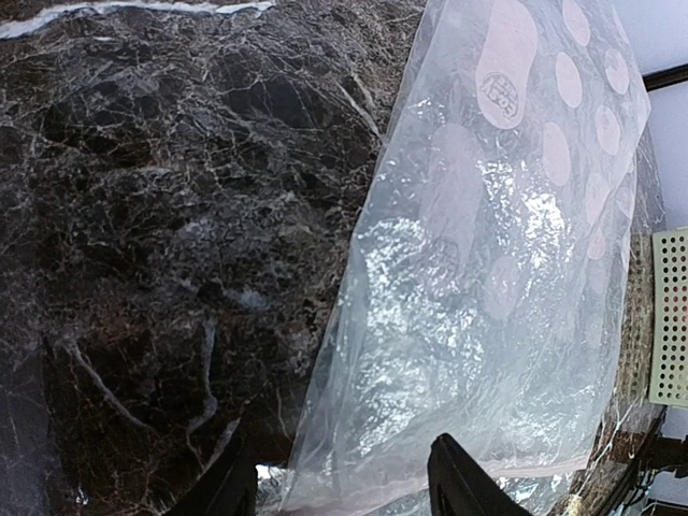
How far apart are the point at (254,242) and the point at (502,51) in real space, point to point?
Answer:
approximately 10.9 cm
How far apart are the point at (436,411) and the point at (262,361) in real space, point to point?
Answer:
approximately 6.4 cm
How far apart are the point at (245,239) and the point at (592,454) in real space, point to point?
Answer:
approximately 38.5 cm
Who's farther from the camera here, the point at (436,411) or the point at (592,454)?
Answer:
the point at (592,454)
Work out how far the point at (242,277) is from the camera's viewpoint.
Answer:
approximately 11.6 cm
